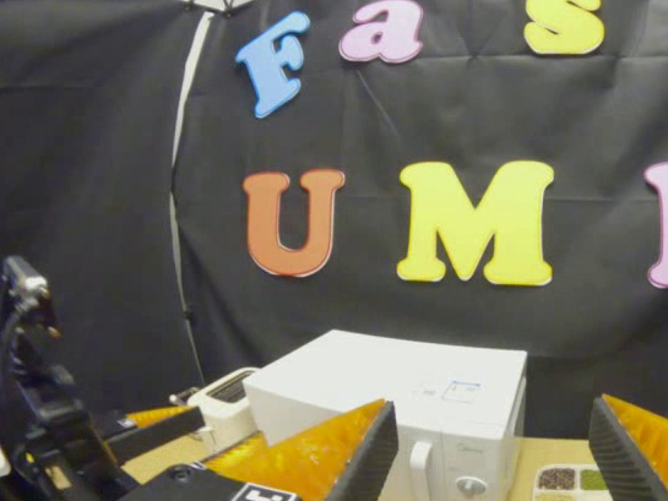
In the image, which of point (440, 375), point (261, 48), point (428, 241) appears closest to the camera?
point (440, 375)

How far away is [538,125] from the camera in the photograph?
2.396 feet

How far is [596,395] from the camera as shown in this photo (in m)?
0.677

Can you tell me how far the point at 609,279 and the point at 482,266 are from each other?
284 mm

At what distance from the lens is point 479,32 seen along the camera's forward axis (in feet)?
2.516

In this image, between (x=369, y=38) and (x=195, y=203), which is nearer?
(x=369, y=38)

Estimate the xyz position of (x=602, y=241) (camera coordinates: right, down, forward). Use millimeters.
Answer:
(539, -21, 662)

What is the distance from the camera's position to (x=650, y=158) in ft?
1.939

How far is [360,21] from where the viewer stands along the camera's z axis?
36.52 inches

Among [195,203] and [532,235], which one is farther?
[195,203]

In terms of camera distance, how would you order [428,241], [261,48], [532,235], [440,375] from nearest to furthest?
[440,375] → [532,235] → [428,241] → [261,48]

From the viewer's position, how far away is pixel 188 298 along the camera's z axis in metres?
1.305

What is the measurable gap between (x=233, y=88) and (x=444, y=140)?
72.6cm

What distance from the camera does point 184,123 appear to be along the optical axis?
123.6 centimetres

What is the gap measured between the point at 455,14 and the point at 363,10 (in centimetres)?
27.1

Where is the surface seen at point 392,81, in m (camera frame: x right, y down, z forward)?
(0.115, -0.477, 0.896)

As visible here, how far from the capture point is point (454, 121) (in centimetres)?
82.7

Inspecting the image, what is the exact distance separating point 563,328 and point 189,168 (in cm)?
123.0

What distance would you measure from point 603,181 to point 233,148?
40.11 inches

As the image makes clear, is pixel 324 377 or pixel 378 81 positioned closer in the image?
pixel 324 377

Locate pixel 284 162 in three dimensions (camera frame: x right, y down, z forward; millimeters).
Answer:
(-147, -268, 1062)

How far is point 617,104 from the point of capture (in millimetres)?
619

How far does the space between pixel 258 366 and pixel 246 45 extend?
1132 mm
